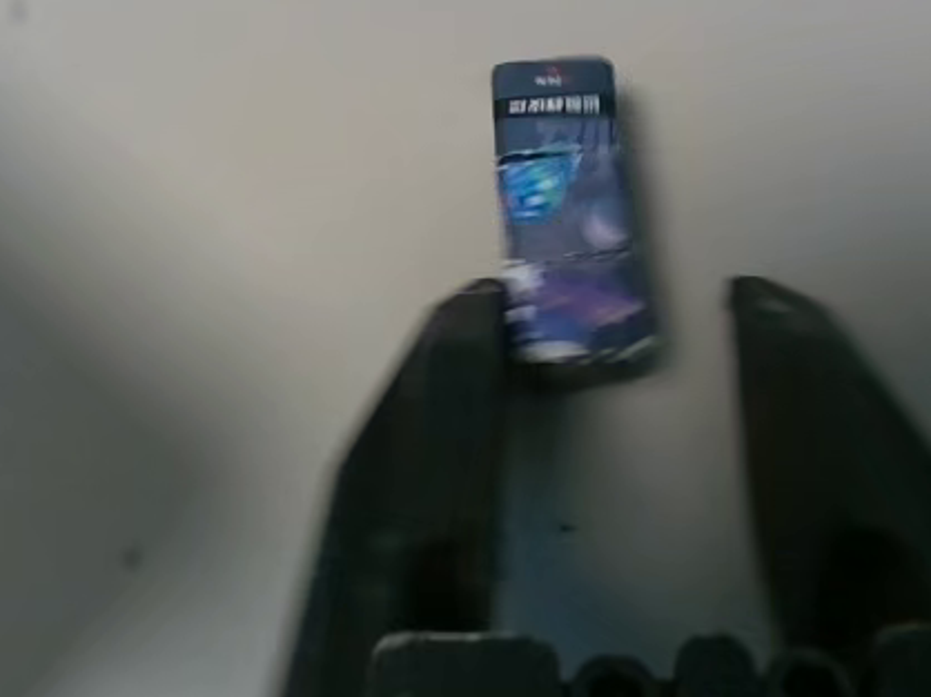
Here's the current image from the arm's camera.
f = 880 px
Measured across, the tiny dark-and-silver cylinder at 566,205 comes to 0.016 m.
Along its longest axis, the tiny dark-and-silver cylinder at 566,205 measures 0.040 m.
